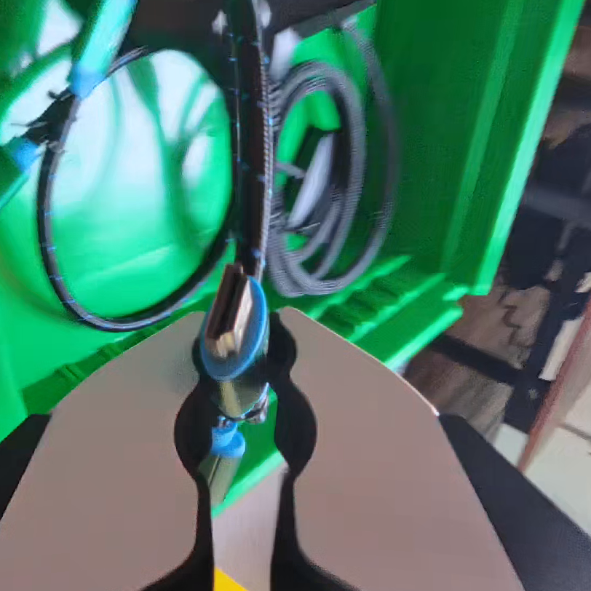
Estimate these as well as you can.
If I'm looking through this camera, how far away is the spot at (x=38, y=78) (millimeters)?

roughly 210mm

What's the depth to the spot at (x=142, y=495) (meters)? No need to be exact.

roughly 0.08m

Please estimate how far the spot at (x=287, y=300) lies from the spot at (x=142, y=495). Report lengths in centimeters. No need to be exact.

roughly 25cm

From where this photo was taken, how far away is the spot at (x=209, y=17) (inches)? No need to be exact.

roughly 8in

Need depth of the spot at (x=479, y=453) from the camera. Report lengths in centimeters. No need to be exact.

roughly 9cm

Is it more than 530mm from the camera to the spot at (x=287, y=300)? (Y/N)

N

